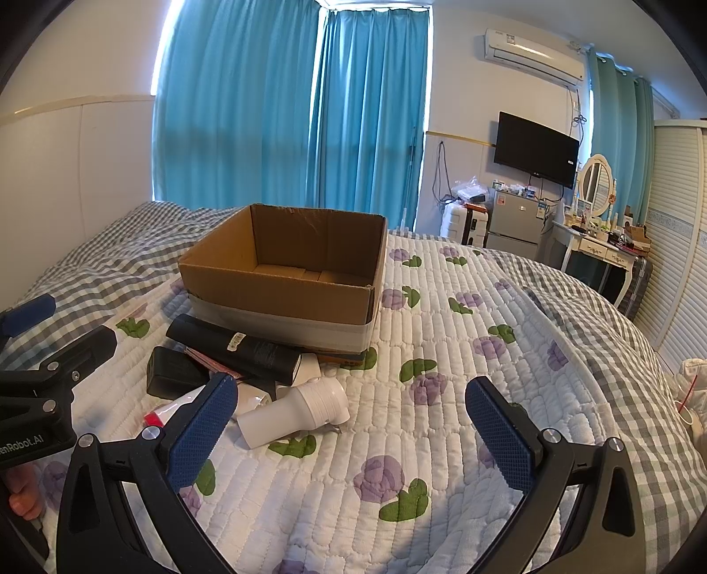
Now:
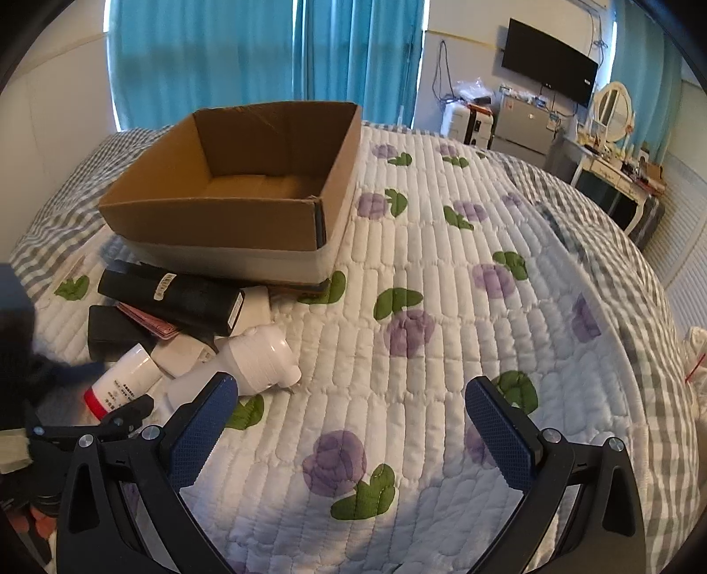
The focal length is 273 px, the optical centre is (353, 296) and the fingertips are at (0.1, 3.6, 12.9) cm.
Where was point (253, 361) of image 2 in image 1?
[318, 401]
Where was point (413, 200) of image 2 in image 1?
[424, 295]
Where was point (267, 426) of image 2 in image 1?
[319, 456]
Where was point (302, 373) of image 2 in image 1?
[349, 416]
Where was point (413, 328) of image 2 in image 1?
[431, 385]
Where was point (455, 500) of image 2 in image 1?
[475, 500]
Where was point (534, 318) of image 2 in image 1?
[520, 366]
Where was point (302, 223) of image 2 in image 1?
[359, 303]
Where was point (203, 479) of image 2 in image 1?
[268, 492]
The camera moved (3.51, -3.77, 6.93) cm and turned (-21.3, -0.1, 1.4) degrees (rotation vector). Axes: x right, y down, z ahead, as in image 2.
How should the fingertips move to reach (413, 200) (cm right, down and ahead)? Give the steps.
In image 1: (424, 295)
Lens distortion: too large to triangulate
Depth ≈ 31.1 cm
Right of the camera ≈ 7.2 cm
Down from the camera ≈ -11.7 cm
Offset = (right, down, depth) − fingertips = (7.2, -11.7, 31.1) − (0.1, 3.6, 12.9) = (7.1, -15.3, 18.2) cm
Between the fingers? no
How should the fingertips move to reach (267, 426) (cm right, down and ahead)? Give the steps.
In image 1: (319, 456)
Lens distortion: too large to triangulate
Depth ≈ 16.9 cm
Right of the camera ≈ -6.1 cm
Down from the camera ≈ 9.1 cm
Offset = (right, down, depth) − fingertips = (-6.1, 9.1, 16.9) − (0.1, 3.6, 12.9) = (-6.2, 5.5, 4.0) cm
Between the fingers? no
